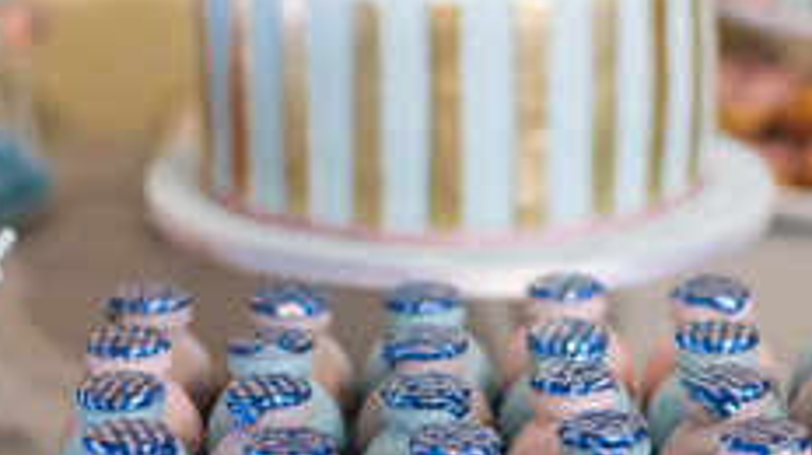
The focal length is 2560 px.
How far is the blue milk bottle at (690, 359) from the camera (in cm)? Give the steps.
Endpoints: (646, 423), (752, 325)
Real span ~ 6.7 cm
Span in the image = sqrt((752 - 646)**2 + (423 - 325)**2) = 144 px
Distance = focal length * real span / span in the image = 2560 * 6.7 / 144 = 119.1 cm
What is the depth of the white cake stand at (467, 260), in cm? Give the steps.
Endpoints: (142, 201), (772, 217)
Real span ~ 37.5 cm
Span in the image = sqrt((772 - 142)**2 + (217 - 201)**2) = 630 px
Distance = focal length * real span / span in the image = 2560 * 37.5 / 630 = 152.4 cm
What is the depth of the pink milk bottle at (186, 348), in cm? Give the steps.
Endpoints: (121, 286), (221, 388)
Real span ~ 6.9 cm
Span in the image = sqrt((221 - 121)**2 + (388 - 286)**2) = 143 px
Distance = focal length * real span / span in the image = 2560 * 6.9 / 143 = 123.5 cm
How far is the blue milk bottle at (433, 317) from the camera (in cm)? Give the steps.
Endpoints: (361, 369), (492, 369)
Real span ~ 6.5 cm
Span in the image = 492 - 361 = 131 px
Distance = focal length * real span / span in the image = 2560 * 6.5 / 131 = 127.0 cm
